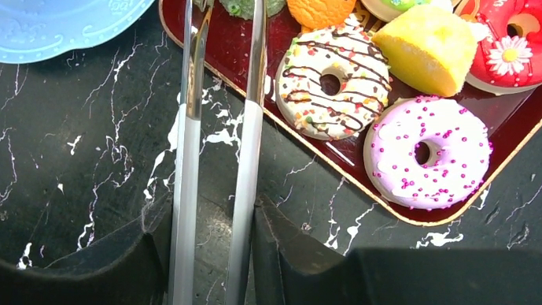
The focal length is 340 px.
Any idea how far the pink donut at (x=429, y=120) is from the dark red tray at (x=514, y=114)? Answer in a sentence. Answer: That's roughly 72 mm.
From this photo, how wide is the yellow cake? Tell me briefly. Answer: Close to 48 mm.
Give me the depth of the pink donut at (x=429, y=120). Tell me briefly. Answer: About 193 mm from the camera.
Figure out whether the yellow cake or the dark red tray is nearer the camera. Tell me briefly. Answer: Should be the yellow cake.
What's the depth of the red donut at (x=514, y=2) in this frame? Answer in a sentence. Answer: It's about 189 mm away.
